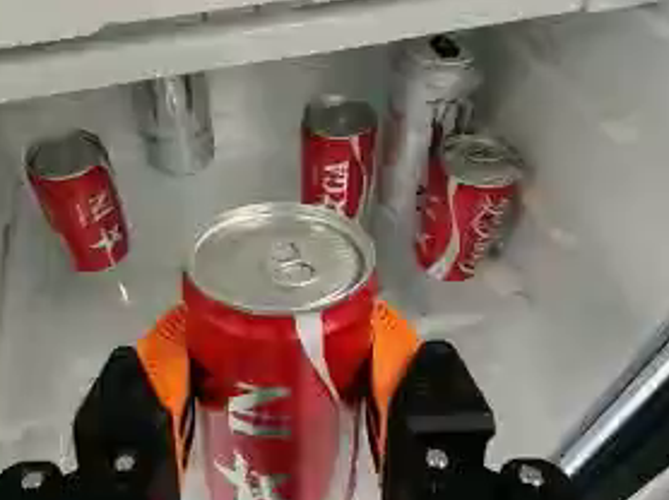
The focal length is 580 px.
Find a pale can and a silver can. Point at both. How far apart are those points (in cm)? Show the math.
Pale can: at (427, 106), depth ≈ 40.1 cm
Silver can: at (176, 123), depth ≈ 49.7 cm
Gap across the image ≈ 19.1 cm
Depth gap = 49.7 − 40.1 = 9.6 cm
Total distance = √(gap across the image² + depth gap²) = √(19.1² + 9.6²) = 21.4 cm
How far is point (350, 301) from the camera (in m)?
0.128
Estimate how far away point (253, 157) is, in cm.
56.7
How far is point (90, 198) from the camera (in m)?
0.409
